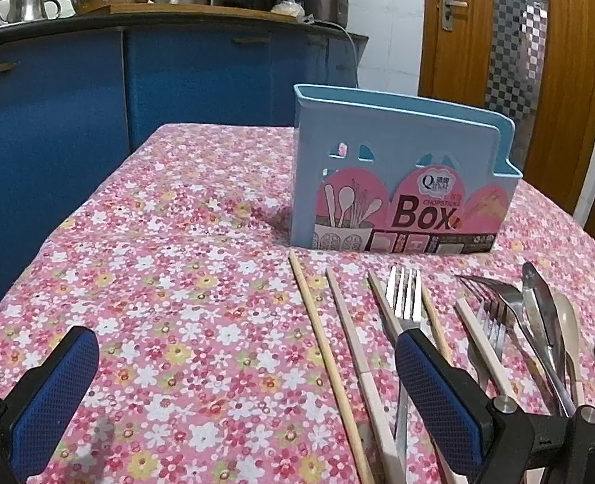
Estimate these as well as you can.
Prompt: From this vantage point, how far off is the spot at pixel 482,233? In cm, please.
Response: 27.2 cm

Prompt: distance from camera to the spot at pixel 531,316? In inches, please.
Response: 8.0 in

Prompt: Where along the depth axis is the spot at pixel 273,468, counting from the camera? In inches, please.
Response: 4.6 in

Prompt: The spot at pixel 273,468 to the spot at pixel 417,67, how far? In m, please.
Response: 1.619 m

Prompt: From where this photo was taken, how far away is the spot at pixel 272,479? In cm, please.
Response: 11.4 cm

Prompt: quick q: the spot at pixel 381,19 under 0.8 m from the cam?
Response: No

